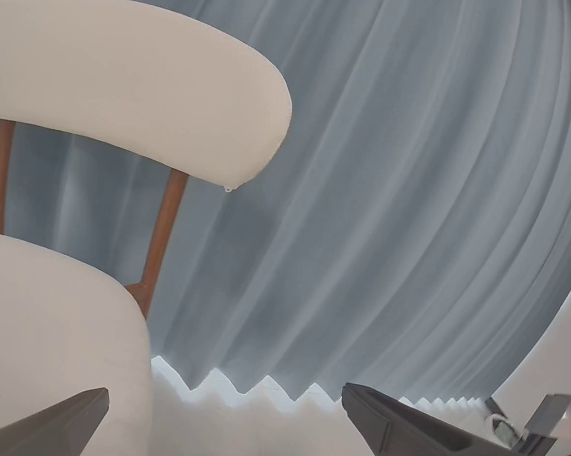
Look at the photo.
(1) Need depth of the point at (x=178, y=144) from the camera. Measure in inches. No need to be exact.
Solution: I'd say 10 inches.
(2) In terms of depth, which comes first from the camera: the point at (x=147, y=356) or the point at (x=284, y=211)?
Solution: The point at (x=147, y=356) is closest.
(3) Depth of the point at (x=288, y=329) from the viewer (inches)? No need to be exact.
Solution: 24 inches.
(4) Of the point at (x=211, y=219) and the point at (x=129, y=109), which has the smaller depth?
Solution: The closer one is the point at (x=129, y=109).
